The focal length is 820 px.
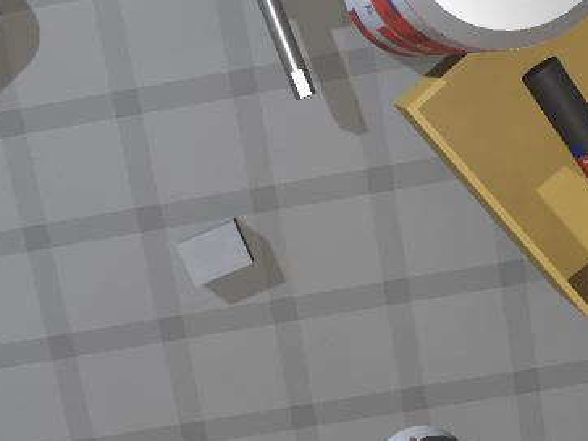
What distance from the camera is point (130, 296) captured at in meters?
0.325

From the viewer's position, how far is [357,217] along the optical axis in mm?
320

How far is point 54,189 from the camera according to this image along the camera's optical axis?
31.7 centimetres

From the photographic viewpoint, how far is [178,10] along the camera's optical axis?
30.5 cm

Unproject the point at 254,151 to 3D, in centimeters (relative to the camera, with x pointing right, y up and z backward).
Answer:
(-1.5, 2.7, -31.5)

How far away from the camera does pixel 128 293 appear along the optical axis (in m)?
0.324

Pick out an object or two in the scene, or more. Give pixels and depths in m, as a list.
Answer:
- block (215, 252): 0.312 m
- battery (575, 123): 0.297 m

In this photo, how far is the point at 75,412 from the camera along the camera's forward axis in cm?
33.4

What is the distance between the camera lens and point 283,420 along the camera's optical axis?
33.5 centimetres

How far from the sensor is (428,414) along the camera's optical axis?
0.335 meters
